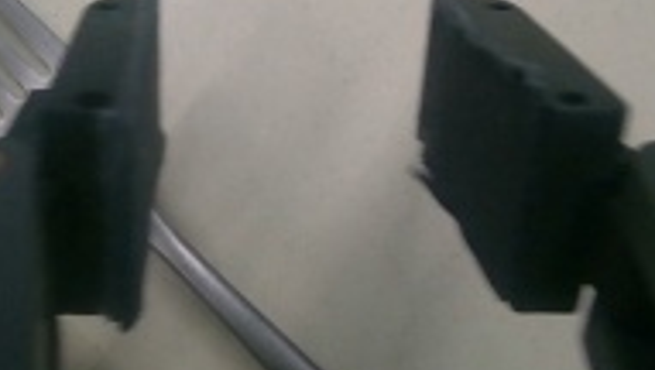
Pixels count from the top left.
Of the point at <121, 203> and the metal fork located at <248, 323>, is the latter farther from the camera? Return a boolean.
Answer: True
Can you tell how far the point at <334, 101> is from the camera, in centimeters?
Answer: 14 centimeters or so.
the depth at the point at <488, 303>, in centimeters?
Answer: About 14 centimeters.
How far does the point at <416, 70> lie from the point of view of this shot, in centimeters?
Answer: Somewhere near 14 centimeters.
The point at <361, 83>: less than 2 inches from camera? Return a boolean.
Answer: False
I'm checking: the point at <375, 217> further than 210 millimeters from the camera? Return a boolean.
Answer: False
